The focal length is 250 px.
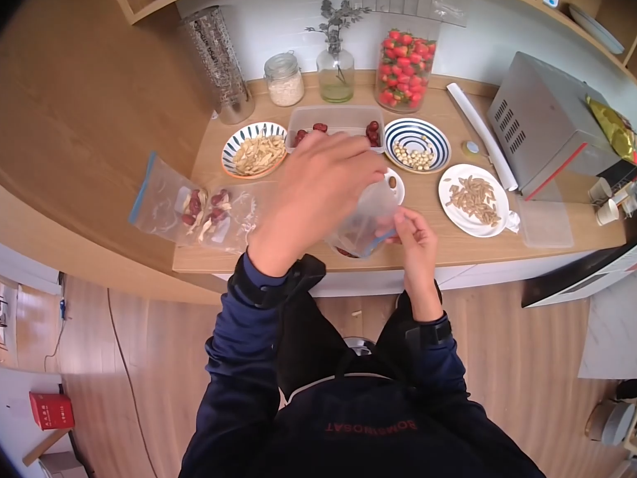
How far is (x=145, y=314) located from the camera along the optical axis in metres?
1.213

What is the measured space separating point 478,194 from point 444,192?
0.089 meters

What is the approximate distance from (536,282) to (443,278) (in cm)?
87.3

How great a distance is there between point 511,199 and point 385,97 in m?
0.437

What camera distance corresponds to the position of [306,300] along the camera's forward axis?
83.0 centimetres

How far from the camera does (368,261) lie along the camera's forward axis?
482 millimetres

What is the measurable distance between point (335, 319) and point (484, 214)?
0.936 m

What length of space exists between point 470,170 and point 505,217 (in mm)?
145

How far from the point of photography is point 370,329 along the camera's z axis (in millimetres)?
1188

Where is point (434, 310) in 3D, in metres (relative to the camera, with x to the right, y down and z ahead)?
(0.182, 0.113, 0.359)

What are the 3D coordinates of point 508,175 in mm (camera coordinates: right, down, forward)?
(477, -161, 491)

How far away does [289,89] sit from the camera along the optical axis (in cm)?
60.0

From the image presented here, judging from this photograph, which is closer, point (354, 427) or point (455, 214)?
point (354, 427)

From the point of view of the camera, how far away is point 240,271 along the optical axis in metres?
0.263

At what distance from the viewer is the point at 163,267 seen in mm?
513

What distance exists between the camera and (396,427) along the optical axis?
0.265 meters

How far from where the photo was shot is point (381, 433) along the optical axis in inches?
9.99

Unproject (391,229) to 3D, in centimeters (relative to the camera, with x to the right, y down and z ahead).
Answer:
(11.6, -1.5, 39.4)

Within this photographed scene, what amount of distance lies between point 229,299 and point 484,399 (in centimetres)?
148.3

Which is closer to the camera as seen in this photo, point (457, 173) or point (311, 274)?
point (311, 274)
